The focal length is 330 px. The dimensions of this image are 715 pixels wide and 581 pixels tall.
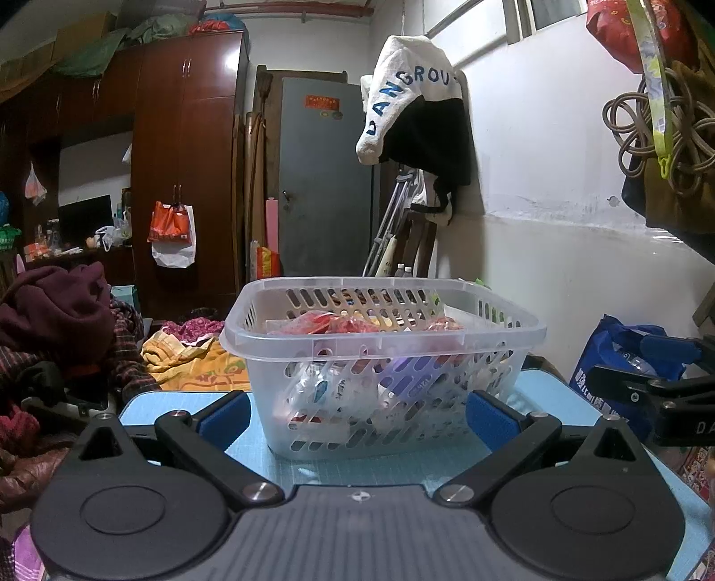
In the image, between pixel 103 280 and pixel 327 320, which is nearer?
pixel 327 320

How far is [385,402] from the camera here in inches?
10.62

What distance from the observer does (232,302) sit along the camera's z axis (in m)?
2.268

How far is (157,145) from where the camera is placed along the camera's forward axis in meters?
1.769

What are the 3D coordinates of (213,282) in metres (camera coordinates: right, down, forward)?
(-1.013, -0.249, 2.188)

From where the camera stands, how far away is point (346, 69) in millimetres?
2332

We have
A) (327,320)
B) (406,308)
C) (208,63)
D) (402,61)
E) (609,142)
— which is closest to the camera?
(327,320)

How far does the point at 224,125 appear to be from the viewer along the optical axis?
1861 mm

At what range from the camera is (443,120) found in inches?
44.97

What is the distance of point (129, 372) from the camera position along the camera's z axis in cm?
73.1

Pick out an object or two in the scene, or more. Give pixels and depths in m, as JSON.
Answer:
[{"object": "blue bench", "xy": [550, 398], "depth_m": 0.386}]

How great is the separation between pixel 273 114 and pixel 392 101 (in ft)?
5.671

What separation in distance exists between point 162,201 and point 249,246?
0.758 metres

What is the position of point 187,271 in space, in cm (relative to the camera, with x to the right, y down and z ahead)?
(-119.5, -33.0, 211.0)

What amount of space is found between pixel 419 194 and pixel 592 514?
4.956 feet

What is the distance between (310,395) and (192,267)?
220.9 cm

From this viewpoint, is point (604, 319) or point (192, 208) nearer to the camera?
point (604, 319)

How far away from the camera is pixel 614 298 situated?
64.4cm
